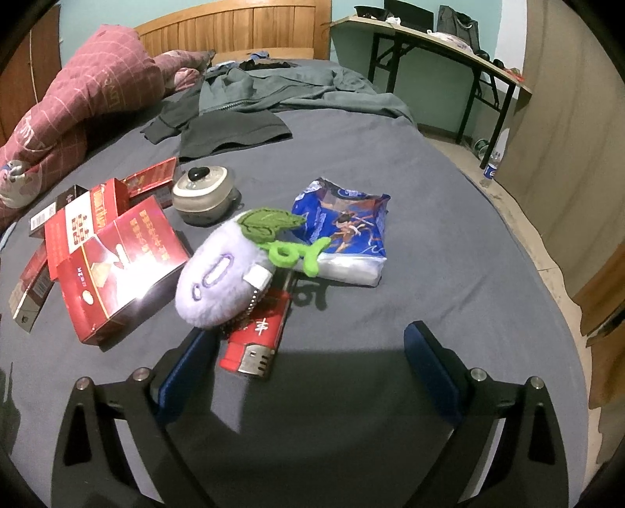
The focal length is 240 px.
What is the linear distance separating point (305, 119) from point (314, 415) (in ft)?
1.106

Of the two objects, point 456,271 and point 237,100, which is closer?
point 456,271

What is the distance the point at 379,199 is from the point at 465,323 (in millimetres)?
93

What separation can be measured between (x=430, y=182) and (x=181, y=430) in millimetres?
278

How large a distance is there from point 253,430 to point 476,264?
0.577ft

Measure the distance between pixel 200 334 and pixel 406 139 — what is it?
0.330 meters

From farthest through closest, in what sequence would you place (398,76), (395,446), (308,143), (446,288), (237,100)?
(398,76)
(237,100)
(308,143)
(446,288)
(395,446)

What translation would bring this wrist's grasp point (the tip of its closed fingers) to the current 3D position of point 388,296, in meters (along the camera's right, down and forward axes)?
(0.043, -0.015, 0.001)

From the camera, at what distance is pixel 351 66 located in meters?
1.137

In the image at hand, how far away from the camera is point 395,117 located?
0.362 metres

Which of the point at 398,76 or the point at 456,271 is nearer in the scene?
the point at 456,271

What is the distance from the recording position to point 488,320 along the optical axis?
0.389 ft

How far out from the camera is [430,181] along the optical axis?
217mm

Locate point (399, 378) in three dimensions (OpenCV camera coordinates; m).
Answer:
(0.043, 0.058, 0.100)

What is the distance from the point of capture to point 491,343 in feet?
0.355

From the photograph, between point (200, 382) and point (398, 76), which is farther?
point (398, 76)

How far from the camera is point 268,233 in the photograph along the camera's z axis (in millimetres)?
100

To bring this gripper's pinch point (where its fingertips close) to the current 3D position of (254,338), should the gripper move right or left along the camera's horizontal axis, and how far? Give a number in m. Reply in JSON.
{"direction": "left", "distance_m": 0.026}

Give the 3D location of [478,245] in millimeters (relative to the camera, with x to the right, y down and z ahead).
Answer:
(137, -10, 161)

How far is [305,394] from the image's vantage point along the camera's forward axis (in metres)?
0.096

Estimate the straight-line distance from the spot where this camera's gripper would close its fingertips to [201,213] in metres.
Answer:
0.107

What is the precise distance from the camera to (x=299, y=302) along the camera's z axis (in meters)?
0.127

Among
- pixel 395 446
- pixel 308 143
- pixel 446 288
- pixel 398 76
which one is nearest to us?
pixel 395 446

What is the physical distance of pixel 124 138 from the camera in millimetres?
335

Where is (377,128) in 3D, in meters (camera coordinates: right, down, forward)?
(0.097, -0.185, 0.298)

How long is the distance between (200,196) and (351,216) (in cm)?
10.2

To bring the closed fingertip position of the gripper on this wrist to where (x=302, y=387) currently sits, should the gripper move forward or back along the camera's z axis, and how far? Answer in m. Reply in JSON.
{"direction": "back", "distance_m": 0.030}
